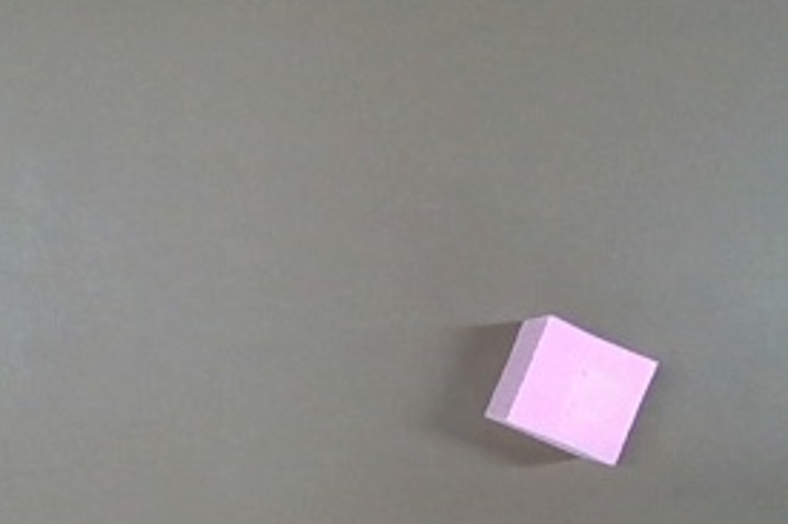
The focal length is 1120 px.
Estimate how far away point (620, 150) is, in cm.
64.2
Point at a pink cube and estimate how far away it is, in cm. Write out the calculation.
Pixel: (574, 387)
Endpoints: (549, 441), (593, 336)
Size in pixels = sqrt((593 - 549)^2 + (441 - 336)^2) = 114 px
Physical size: about 6.0 cm
Depth = focal length * physical size / size in pixels = 1120 * 6.0 / 114 = 58.9 cm
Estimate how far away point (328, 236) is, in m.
0.642
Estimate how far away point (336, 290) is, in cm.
64.3
